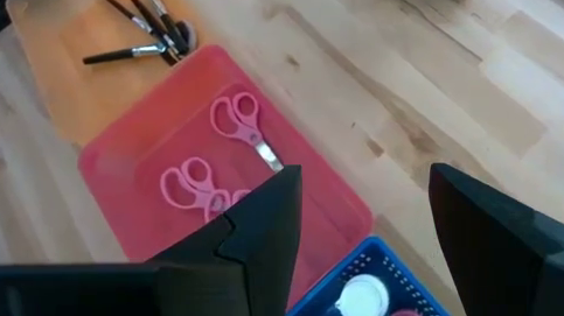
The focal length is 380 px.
Cam-frame fingertip up/down to face the blue tray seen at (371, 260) = down
range to the white cap seen at (361, 303) from gripper tips (inches) = 6.6
forward distance from the jaw tips along the tool axis to the blue tray (inches) = 5.8
